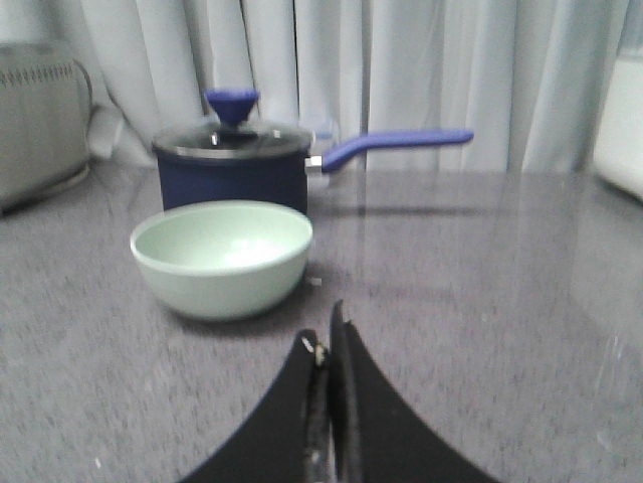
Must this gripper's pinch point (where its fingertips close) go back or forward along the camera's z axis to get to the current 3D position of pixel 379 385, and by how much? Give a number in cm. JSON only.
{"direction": "back", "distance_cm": 3.1}

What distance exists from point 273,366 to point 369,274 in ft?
0.48

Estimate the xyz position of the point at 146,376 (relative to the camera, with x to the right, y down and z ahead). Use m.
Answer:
(-0.106, 0.090, 0.307)

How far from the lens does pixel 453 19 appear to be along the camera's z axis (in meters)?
0.68

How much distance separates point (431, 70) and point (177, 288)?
0.53 m

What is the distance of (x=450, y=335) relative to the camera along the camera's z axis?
0.35 meters

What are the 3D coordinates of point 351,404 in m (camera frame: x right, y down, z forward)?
(0.005, 0.028, 0.080)

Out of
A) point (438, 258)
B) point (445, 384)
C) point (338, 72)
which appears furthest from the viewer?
point (338, 72)

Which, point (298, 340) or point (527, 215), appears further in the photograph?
point (527, 215)

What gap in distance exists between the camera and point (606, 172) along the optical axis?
0.64 metres

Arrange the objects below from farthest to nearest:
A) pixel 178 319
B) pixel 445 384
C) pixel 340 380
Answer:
pixel 178 319 → pixel 445 384 → pixel 340 380

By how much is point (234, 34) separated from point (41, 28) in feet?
0.94

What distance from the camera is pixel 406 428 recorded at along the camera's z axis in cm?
7.3

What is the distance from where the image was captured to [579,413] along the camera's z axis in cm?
27.6

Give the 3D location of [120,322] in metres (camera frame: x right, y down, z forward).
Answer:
(-0.145, 0.068, 0.364)

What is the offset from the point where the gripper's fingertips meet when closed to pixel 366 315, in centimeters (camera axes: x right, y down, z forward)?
(3.3, 3.2, 25.6)

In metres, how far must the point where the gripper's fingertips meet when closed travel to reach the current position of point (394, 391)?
0.03

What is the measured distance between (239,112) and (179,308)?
0.24 metres

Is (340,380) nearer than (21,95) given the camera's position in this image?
Yes

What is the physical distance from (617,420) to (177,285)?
10.55 inches

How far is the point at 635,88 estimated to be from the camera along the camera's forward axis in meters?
0.57

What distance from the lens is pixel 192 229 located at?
0.42 m

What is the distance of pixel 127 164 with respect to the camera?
80.3 cm

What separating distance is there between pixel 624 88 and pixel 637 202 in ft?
0.46

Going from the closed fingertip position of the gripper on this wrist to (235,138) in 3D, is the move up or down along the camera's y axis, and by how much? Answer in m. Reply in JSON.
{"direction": "up", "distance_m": 0.123}

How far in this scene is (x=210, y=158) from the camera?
0.46m

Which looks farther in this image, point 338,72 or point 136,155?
point 136,155
